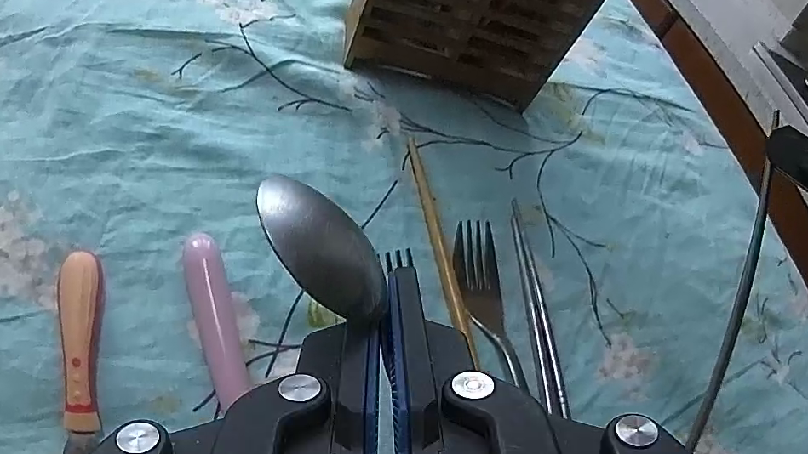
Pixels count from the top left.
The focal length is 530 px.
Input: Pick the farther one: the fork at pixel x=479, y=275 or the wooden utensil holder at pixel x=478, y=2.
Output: I'd go with the wooden utensil holder.
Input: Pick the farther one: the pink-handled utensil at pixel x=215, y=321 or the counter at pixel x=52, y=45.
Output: I'd go with the counter.
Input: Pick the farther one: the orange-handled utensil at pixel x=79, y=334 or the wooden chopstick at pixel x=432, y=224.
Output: I'd go with the wooden chopstick.
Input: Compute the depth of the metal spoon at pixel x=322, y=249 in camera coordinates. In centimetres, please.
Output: It's about 9.4cm away.
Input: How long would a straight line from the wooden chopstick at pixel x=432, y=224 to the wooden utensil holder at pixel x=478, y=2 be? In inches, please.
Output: Around 5.5in.
